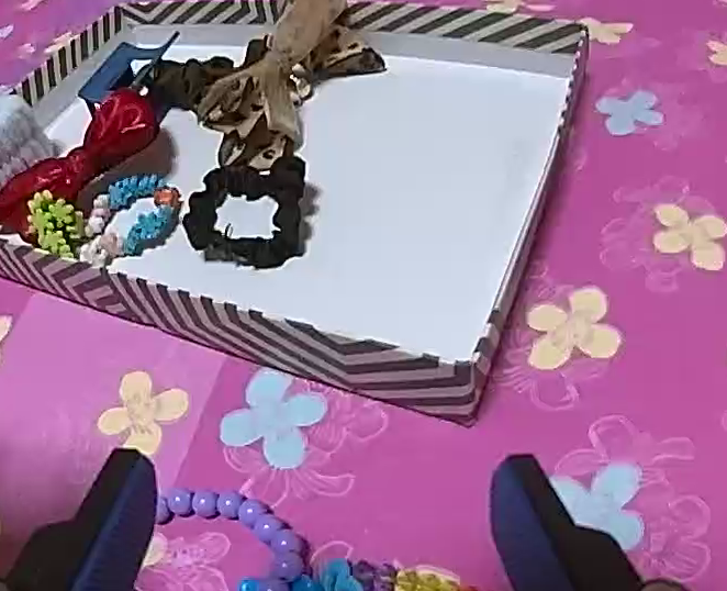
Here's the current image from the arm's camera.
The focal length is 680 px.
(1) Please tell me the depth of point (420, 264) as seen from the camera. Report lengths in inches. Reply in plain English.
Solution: The distance between the lens and point (420, 264) is 11.0 inches.
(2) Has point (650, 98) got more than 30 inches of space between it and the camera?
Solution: no
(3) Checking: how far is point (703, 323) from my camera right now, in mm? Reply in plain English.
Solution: Point (703, 323) lies at roughly 239 millimetres from the camera.
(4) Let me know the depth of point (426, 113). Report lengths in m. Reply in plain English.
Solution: The distance between the lens and point (426, 113) is 0.346 metres.
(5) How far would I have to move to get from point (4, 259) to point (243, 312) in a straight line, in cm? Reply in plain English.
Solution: Straight-line distance, point (4, 259) to point (243, 312): 14.9 centimetres.
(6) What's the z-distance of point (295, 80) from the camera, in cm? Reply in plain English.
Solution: In this image, the depth of point (295, 80) is roughly 36.1 centimetres.
